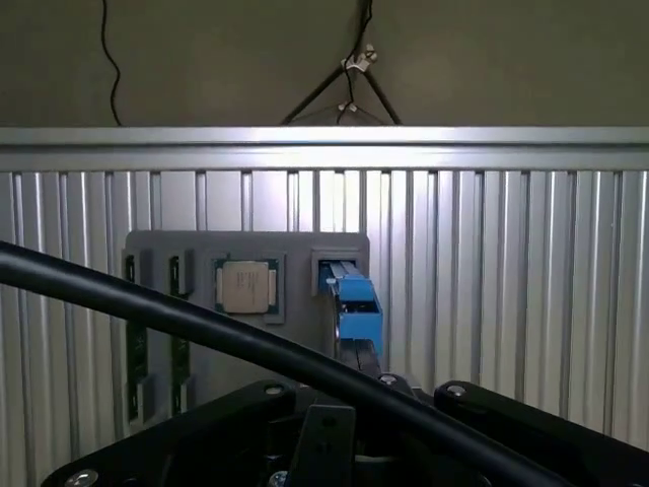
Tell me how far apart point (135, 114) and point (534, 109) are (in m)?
1.200

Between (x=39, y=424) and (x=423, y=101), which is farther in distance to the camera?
(x=423, y=101)

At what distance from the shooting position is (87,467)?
74mm

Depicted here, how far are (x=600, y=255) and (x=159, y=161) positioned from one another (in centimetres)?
39.1

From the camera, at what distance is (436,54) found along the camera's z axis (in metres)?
1.199

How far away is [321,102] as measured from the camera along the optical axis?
3.550 feet

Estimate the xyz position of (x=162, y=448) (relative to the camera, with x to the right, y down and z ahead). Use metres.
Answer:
(-0.033, 0.041, 0.080)

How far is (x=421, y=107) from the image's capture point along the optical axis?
119.8cm

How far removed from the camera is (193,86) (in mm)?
1172

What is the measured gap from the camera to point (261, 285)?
32.2 centimetres

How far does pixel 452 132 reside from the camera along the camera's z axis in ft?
1.112

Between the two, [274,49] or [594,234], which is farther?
[274,49]

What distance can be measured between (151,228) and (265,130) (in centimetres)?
12.9

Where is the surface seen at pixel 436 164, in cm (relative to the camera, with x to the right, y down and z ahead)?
(9.6, -7.1, 34.1)

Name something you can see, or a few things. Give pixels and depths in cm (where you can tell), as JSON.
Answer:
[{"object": "blue-framed disk", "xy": [349, 303], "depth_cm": 18.4}, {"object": "chip", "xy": [246, 287], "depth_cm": 32.2}, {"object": "tray", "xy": [305, 254], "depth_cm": 33.4}, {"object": "thick black cable", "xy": [203, 335]}]

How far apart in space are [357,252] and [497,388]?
0.582 ft

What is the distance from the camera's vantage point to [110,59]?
117.1 centimetres

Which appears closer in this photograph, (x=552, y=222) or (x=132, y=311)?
(x=132, y=311)
